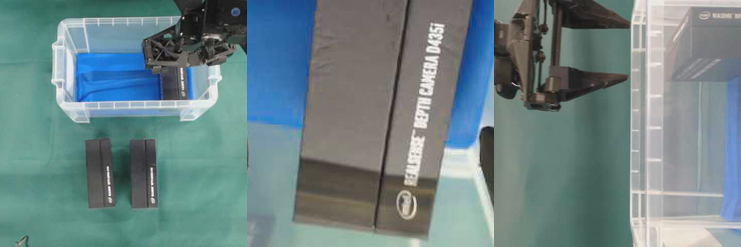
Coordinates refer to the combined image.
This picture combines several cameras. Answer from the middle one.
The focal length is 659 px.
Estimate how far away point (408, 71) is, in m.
0.226
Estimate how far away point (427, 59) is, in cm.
22.4
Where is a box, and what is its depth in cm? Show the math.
Location: (391, 48)
Edge pixels: (313, 36), (463, 52)
Size in the image = sqrt((463 - 313)^2 + (52 - 36)^2) = 151 px
Physical size: about 5.1 cm
Distance = focal length * physical size / size in the image = 659 * 5.1 / 151 = 22.3 cm
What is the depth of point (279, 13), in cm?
31.1
